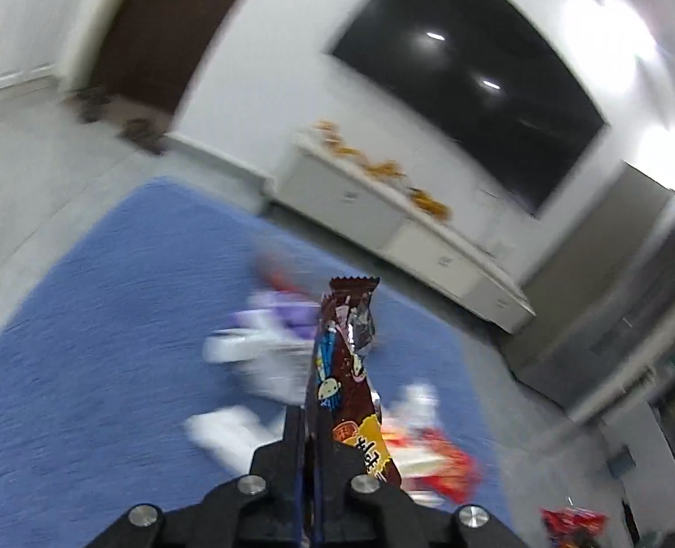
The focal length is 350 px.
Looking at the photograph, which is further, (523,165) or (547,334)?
(547,334)

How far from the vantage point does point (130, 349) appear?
245 mm

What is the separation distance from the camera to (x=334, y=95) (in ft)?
5.18

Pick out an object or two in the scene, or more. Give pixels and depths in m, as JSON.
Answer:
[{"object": "blue fleecy tabletop cover", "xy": [86, 373], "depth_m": 0.203}]

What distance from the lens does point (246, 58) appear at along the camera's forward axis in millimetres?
1434

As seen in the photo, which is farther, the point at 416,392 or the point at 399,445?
the point at 416,392

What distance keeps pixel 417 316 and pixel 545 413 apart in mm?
2178

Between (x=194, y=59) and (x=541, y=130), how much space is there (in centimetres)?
215.1

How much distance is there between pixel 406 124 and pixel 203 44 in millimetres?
1411

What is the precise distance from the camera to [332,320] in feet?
0.45

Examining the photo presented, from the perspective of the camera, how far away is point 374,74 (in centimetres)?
147.3

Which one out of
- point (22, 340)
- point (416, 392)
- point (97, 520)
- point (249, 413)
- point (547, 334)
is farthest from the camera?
point (547, 334)

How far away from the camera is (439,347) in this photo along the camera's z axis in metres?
0.58

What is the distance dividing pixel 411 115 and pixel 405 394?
5.249 feet

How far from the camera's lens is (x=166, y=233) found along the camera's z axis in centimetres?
38.2

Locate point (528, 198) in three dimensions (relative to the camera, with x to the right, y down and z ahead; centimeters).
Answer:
(116.5, -49.2, 188.4)

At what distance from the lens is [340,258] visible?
5.714 feet

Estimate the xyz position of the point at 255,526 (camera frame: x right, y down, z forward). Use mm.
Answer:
(-17, 53, 58)
